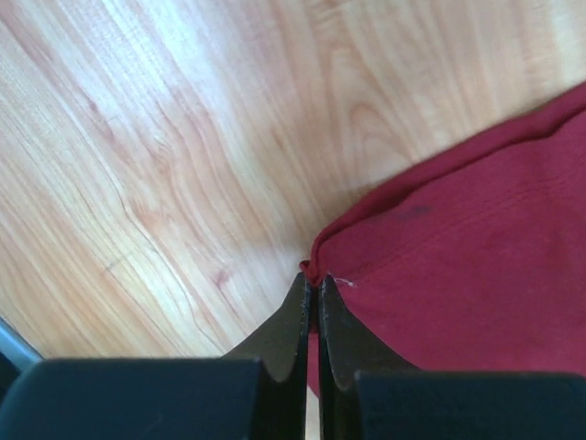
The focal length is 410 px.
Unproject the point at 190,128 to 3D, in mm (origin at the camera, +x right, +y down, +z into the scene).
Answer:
(-35, -31, 143)

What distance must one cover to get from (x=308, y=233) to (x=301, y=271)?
17 millimetres

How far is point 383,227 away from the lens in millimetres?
157

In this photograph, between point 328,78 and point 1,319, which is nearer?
point 328,78

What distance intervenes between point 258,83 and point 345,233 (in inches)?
2.46

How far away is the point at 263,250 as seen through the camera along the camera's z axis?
0.163m

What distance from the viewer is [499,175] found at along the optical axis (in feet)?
0.488

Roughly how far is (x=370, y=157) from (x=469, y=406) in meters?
0.125

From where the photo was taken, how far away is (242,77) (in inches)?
5.39

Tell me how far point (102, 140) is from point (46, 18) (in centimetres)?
3.8

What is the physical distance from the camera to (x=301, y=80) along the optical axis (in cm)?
13.8

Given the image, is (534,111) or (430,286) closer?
(534,111)

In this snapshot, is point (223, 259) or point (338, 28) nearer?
point (338, 28)

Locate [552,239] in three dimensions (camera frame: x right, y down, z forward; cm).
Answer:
(10.6, 0.8, 16.0)

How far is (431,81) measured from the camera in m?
0.139

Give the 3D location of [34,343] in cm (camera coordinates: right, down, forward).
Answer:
(-10.9, 5.2, 17.7)

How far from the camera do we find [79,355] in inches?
7.08

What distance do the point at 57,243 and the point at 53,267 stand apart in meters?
0.011

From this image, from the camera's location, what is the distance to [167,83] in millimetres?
137

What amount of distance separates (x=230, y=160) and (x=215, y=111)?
0.018 meters

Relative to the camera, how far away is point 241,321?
0.579 ft
